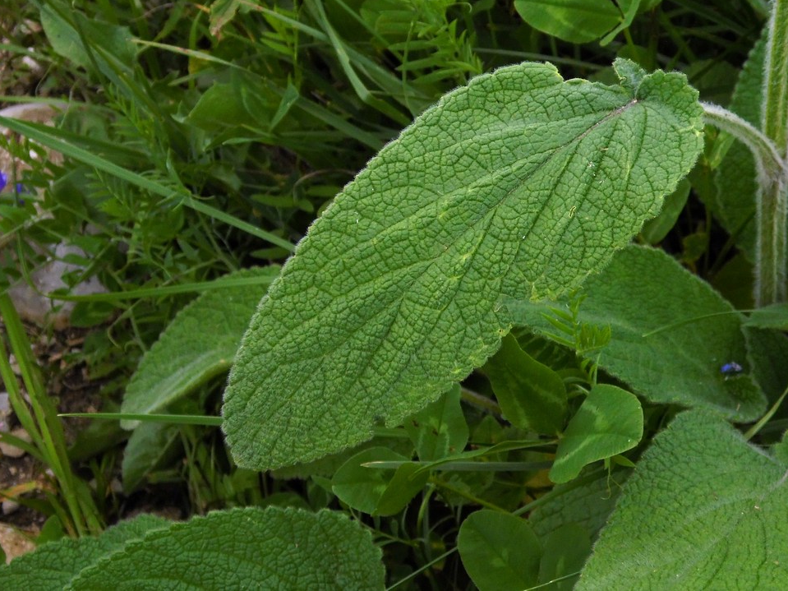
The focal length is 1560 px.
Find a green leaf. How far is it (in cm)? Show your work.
Location: (451, 249)
Opposite edges: (227, 432), (675, 73)
Apparent size = √((675 - 227)² + (432 - 73)²) = 574 px
True size ≈ 10.6 cm
Depth = focal length × true size / apparent size = 1560 × 10.6 / 574 = 28.8 cm
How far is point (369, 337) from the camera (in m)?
0.29
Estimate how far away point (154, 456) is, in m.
0.40
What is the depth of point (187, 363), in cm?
37.0
